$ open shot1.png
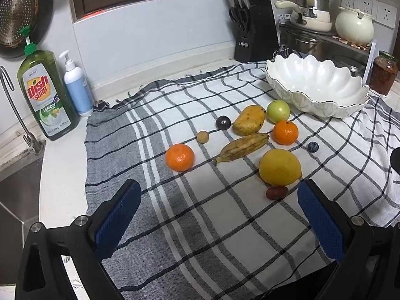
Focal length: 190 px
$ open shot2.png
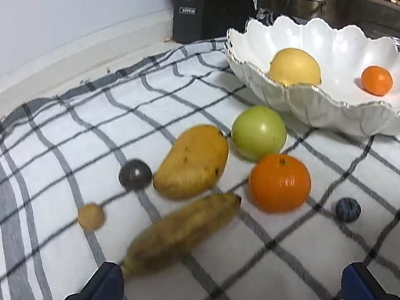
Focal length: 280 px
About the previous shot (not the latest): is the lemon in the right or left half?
right
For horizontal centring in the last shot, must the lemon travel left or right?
left
